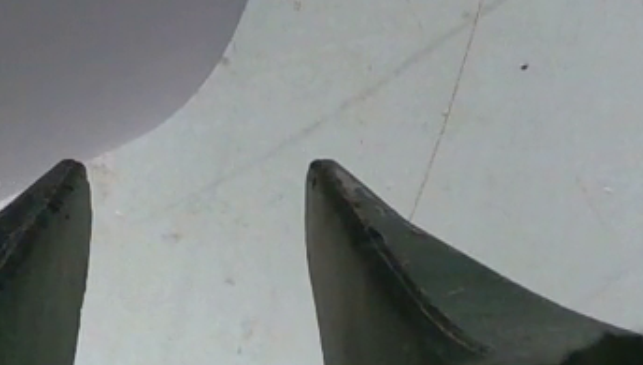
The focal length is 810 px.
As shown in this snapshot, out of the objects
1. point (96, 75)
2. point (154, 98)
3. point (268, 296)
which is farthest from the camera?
point (268, 296)

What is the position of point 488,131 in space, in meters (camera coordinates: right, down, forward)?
(0.046, -0.015, 0.235)

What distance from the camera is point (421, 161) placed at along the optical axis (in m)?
0.246

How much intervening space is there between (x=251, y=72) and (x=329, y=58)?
28 millimetres

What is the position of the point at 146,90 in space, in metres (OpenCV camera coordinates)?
(-0.051, -0.026, 0.227)

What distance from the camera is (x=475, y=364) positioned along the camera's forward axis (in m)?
0.065

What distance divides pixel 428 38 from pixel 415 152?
34mm

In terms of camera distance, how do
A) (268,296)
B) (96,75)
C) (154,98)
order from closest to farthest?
(96,75)
(154,98)
(268,296)

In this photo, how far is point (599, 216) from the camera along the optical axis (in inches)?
9.02

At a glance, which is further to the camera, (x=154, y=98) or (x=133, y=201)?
(x=133, y=201)

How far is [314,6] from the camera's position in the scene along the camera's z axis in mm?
247

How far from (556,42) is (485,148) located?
0.035 metres

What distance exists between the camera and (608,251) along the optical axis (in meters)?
0.231

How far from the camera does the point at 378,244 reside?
0.342ft

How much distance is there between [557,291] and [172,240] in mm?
130

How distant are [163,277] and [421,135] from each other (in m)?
0.115

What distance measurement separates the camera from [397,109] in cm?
24.5

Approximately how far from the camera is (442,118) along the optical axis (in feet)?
0.788

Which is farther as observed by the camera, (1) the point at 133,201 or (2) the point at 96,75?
(1) the point at 133,201

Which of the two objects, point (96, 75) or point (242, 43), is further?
point (242, 43)

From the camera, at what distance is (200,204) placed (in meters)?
0.284

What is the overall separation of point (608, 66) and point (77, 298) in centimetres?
15.0

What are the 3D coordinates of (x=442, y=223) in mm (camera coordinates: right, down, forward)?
(34, 11, 248)
